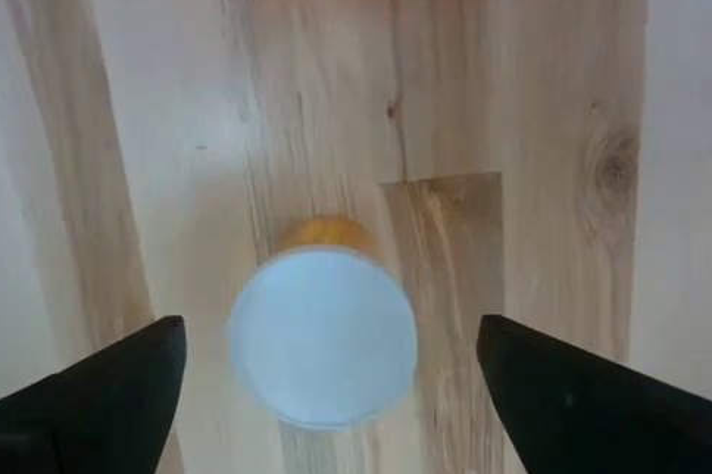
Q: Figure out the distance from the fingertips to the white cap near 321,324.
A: About 5 mm straight-line.
